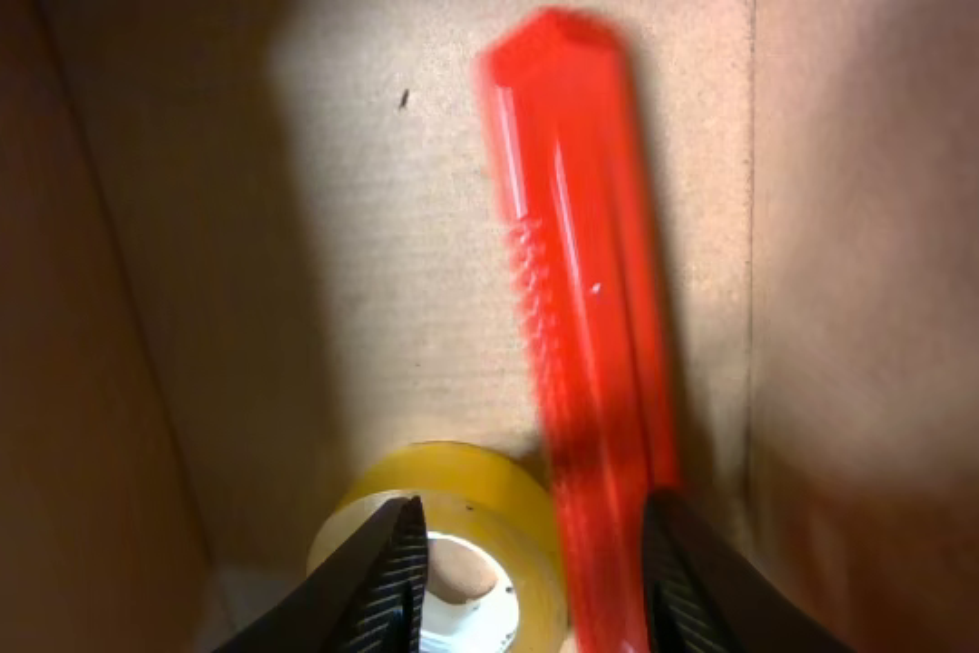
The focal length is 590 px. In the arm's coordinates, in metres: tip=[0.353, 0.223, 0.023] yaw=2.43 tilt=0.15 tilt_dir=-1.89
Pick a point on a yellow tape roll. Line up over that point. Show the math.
Yellow tape roll: at (488, 506)
Going straight down, the gripper lands at: (542, 442)
Error right in the picture ≈ -0.010 m
Error up in the picture ≈ -0.007 m
Picture right, in the arm's axes = (cos(yaw), sin(yaw)) = (cos(2.43), sin(2.43)) = (-0.757, 0.653)
Picture up, in the arm's axes = (-sin(yaw), cos(yaw)) = (-0.653, -0.757)
Move = error right * picture right + error up * picture up = -0.010 * (-0.757, 0.653) + (-0.007) * (-0.653, -0.757) = (0.012, -0.001) m
New position = tip + move = (0.353, 0.223) + (0.012, -0.001) = (0.365, 0.222) m
Distance to move = sqrt(0.012^2 + (-0.001)^2) = 0.012 m
Already lined up (within 0.02 m)? 0.012 < 0.02, so yes
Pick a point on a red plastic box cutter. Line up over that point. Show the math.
Red plastic box cutter: at (557, 75)
Going straight down, the gripper lands at: (542, 442)
Error right in the picture ≈ 0.002 m
Error up in the picture ≈ 0.072 m
Picture right, in the arm's axes = (cos(yaw), sin(yaw)) = (cos(2.43), sin(2.43)) = (-0.757, 0.653)
Picture up, in the arm's axes = (-sin(yaw), cos(yaw)) = (-0.653, -0.757)
Move = error right * picture right + error up * picture up = 0.002 * (-0.757, 0.653) + 0.072 * (-0.653, -0.757) = (-0.049, -0.053) m
New position = tip + move = (0.353, 0.223) + (-0.049, -0.053) = (0.304, 0.170) m
Distance to move = sqrt((-0.049)^2 + (-0.053)^2) = 0.072 m
Already lined up (within 0.02 m)? 0.072 >= 0.02, so no
